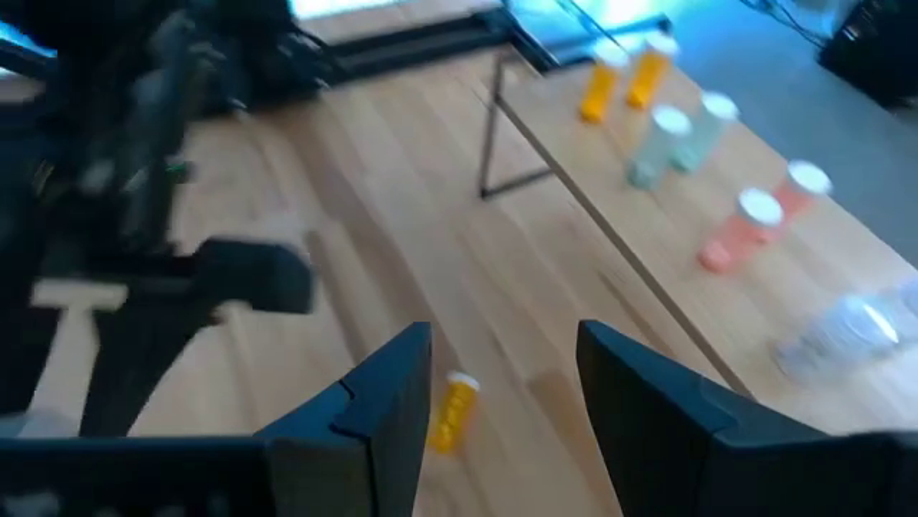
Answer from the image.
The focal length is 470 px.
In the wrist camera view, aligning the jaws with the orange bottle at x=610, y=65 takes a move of 10.3cm right and 7.1cm up.
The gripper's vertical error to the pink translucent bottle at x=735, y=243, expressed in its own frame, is 4.5cm down.
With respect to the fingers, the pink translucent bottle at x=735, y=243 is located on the right.
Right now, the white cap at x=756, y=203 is 26.1cm from the gripper tips.
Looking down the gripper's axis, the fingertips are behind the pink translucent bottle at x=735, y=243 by 20.3cm.
